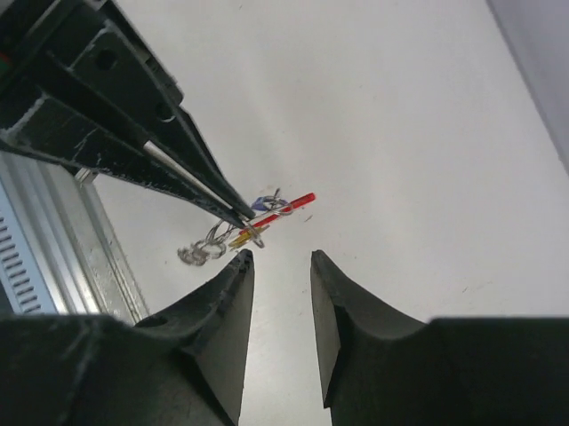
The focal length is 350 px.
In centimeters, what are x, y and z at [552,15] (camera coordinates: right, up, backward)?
(42.1, 31.7, -54.3)

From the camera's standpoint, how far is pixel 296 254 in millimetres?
466

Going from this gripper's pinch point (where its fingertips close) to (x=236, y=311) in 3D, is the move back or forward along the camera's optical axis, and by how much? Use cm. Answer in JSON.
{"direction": "back", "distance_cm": 5.4}

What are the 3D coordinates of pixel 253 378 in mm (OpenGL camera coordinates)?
(-40, -205, -433)

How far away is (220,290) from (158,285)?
1.184ft

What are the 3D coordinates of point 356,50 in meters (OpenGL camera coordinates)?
(0.108, 0.255, -0.530)

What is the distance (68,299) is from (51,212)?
0.106 meters

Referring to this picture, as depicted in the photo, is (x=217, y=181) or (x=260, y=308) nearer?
(x=217, y=181)

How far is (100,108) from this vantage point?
5.15 inches

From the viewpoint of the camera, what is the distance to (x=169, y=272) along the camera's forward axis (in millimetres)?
427

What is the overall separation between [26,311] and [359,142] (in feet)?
1.557

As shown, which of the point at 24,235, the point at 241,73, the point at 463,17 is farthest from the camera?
the point at 463,17

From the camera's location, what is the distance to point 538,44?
0.574m

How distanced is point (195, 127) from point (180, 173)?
0.199 feet

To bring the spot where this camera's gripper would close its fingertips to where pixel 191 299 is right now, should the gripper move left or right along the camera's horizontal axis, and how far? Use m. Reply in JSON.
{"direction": "left", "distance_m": 0.023}

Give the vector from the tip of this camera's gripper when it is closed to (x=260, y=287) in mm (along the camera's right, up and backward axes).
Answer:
(-32, -75, -300)

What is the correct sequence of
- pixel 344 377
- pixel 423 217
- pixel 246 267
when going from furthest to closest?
pixel 423 217
pixel 246 267
pixel 344 377

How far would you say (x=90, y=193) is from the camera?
1.384 feet

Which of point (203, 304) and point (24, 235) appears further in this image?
point (24, 235)

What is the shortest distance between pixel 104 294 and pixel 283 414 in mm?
266

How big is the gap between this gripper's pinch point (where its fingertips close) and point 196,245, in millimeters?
311

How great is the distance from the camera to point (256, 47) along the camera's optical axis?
49.4 cm

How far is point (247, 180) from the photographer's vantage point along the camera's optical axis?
18.29 inches

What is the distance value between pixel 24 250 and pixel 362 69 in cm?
51.4

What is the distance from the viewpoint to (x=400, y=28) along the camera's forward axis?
55.5 centimetres

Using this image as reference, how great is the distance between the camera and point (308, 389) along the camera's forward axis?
44.6cm

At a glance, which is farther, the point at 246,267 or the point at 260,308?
the point at 260,308
